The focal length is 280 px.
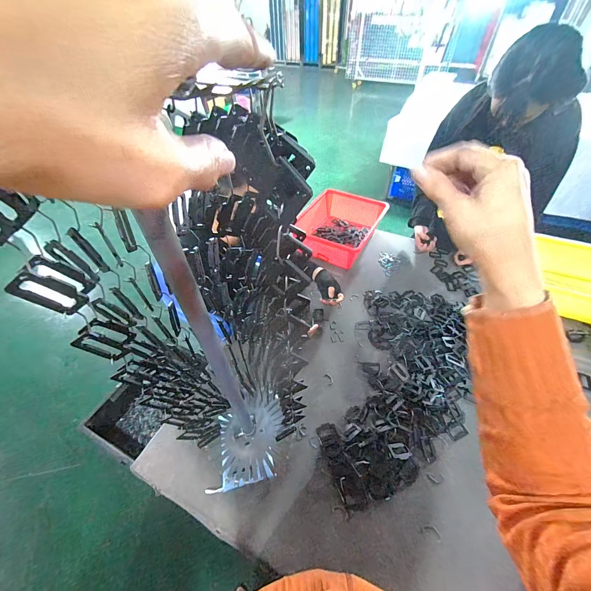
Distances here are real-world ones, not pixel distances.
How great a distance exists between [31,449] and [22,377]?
407 mm

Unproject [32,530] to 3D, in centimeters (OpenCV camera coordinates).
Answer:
(-104.3, 93.1, 111.3)

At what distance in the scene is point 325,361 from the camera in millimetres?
865

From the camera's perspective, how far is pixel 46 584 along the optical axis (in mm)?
1032

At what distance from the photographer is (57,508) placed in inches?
46.04

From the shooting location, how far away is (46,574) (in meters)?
1.044

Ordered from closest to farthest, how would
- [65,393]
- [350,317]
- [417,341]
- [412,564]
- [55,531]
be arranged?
[412,564] < [417,341] < [350,317] < [55,531] < [65,393]

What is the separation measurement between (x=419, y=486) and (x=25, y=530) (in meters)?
1.519

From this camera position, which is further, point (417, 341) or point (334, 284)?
point (334, 284)

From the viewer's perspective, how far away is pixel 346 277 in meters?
1.104

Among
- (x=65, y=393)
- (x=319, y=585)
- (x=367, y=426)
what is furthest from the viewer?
(x=65, y=393)

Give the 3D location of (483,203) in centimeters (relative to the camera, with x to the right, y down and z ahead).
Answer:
(14.2, -6.9, 21.1)

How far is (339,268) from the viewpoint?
1.121m

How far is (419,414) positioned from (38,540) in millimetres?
1522

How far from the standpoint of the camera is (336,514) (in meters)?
0.610

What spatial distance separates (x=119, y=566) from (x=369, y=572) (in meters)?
1.134

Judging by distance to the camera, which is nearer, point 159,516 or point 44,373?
point 159,516

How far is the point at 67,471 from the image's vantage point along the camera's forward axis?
1.247 m

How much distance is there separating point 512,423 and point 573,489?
0.056 metres

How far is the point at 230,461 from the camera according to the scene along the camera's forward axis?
0.638 metres

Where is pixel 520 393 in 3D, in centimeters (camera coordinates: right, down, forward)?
(18.2, 7.9, 22.7)

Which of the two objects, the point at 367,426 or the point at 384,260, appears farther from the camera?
the point at 384,260

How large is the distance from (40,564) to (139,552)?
338mm
